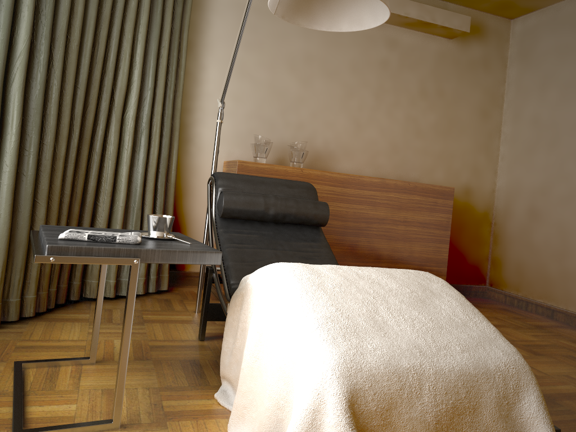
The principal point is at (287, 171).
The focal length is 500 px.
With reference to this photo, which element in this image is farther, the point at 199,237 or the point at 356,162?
the point at 356,162

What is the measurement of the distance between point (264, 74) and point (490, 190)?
226 centimetres

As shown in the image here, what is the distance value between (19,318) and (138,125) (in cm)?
121

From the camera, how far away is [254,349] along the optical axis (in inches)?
56.6

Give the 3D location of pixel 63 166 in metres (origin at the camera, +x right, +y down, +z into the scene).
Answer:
(-1.11, -0.03, 2.47)

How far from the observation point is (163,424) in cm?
149

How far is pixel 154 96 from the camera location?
305 centimetres

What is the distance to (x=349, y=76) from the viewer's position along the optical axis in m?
3.91

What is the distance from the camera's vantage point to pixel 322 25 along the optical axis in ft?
6.73

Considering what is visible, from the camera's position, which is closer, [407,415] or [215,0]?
[407,415]

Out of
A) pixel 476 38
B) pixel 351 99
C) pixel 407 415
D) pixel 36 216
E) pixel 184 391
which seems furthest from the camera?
pixel 476 38

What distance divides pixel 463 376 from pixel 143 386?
1.11m

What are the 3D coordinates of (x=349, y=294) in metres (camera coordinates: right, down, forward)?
(0.17, 0.34, 1.39)

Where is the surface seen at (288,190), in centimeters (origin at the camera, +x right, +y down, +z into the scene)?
(0, 10, 264)

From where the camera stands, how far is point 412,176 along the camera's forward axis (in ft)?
13.5

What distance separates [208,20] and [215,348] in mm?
2290

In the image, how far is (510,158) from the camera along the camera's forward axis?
4280 mm

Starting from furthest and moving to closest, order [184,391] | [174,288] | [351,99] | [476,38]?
[476,38]
[351,99]
[174,288]
[184,391]

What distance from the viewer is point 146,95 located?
9.78 ft

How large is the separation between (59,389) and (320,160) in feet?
8.30

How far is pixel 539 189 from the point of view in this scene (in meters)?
3.96

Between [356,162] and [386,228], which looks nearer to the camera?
[386,228]

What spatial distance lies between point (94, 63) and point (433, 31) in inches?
107
